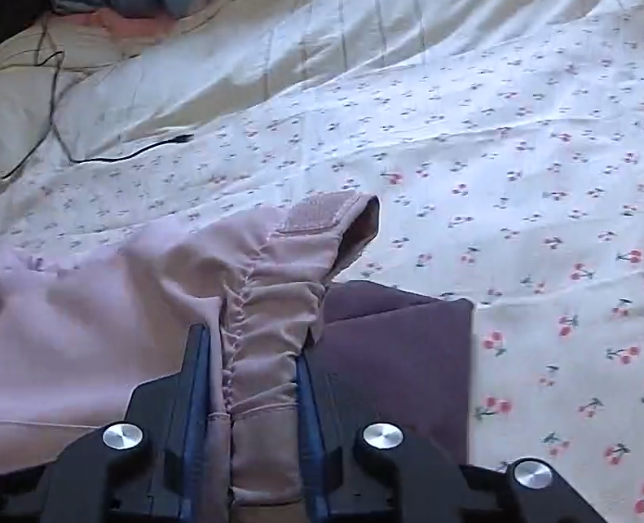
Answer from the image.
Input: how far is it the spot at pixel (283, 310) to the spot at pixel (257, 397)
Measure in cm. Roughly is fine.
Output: 3
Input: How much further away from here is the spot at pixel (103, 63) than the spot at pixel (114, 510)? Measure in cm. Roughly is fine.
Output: 78
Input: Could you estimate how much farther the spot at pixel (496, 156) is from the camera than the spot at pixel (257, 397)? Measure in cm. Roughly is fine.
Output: 30
